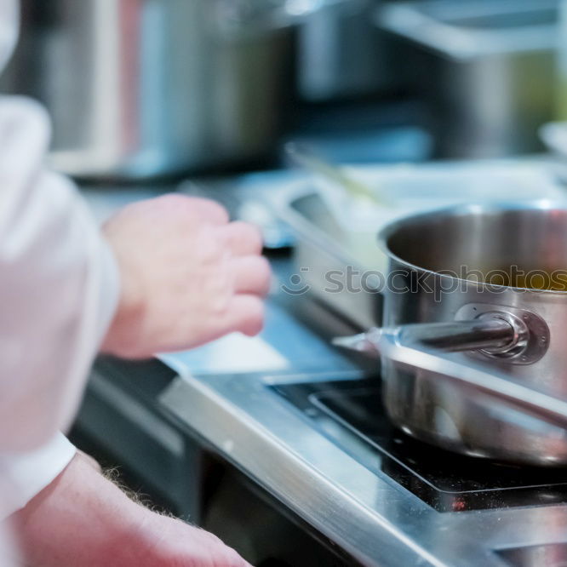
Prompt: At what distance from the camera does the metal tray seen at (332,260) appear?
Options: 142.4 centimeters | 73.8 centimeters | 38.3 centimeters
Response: 142.4 centimeters

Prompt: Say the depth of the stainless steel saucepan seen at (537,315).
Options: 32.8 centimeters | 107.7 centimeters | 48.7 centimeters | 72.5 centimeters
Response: 107.7 centimeters

